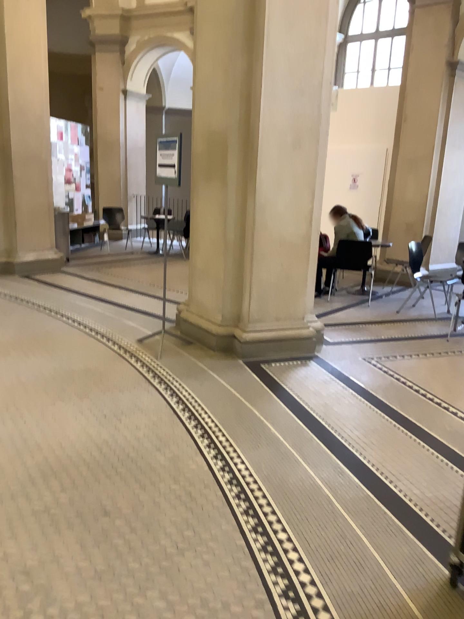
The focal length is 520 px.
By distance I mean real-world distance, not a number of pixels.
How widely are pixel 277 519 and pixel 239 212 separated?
2696 mm

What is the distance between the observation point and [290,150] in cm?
414

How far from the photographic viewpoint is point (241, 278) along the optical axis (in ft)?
14.7

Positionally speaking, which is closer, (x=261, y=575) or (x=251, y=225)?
(x=261, y=575)

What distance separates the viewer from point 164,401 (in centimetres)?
355

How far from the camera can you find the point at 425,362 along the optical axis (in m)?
4.46

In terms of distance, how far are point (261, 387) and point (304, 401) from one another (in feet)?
1.27

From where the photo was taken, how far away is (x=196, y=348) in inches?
183

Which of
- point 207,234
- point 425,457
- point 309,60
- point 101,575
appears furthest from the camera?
point 207,234

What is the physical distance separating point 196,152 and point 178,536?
334 centimetres

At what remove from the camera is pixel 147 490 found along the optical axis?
2.53 m

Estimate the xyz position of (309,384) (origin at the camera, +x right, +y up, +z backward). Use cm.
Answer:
(59, -59, -396)

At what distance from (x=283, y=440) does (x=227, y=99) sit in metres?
2.77

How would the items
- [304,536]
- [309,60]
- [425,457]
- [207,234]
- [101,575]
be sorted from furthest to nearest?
[207,234]
[309,60]
[425,457]
[304,536]
[101,575]

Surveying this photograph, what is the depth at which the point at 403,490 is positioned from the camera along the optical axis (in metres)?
2.61

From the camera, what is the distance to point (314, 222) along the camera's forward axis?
4617mm

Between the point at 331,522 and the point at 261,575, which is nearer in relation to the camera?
the point at 261,575

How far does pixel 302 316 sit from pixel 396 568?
8.67ft

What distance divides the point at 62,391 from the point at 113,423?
2.08ft

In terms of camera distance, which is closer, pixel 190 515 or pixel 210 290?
pixel 190 515

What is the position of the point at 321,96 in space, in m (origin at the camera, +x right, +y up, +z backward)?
(0.71, 1.70, -4.17)

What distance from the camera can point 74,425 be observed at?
314 cm

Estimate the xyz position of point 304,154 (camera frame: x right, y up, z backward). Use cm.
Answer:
(59, 126, -425)
